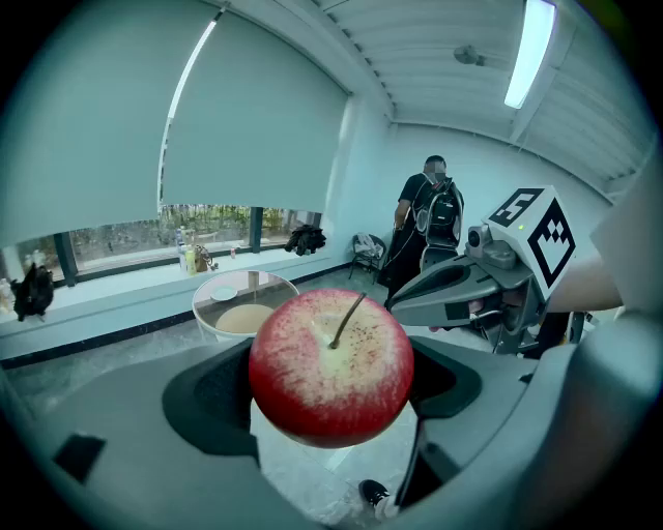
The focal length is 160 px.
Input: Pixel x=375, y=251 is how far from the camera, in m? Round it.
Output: Pixel x=375, y=251 sits about 2.68 meters away.
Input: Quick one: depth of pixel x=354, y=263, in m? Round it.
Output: Pixel x=354, y=263 sits about 3.23 meters away.
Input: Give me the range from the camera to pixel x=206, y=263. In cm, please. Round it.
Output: The depth is 109 centimeters.
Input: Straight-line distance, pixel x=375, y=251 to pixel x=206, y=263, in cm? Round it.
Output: Best guess: 241 centimeters.
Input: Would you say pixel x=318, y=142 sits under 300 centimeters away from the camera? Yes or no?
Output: Yes.
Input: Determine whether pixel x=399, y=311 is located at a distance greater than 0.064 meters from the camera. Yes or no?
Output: Yes.
